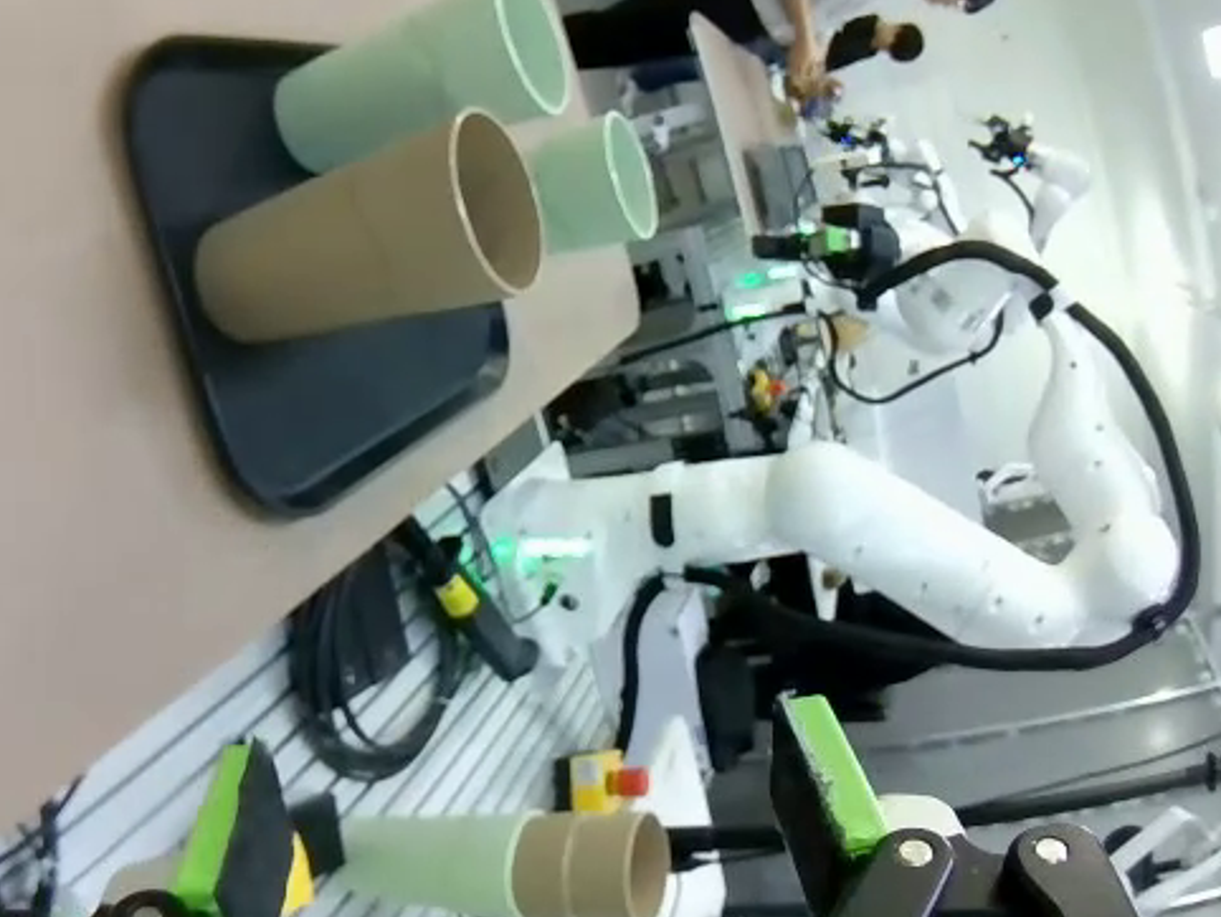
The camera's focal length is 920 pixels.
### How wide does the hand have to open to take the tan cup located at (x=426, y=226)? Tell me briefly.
It measures about 7.1 centimeters.

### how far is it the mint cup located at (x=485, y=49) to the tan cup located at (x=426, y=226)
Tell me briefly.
About 13.2 centimeters, straight-line.

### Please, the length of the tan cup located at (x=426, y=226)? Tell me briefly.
I'd say 17.0 centimeters.

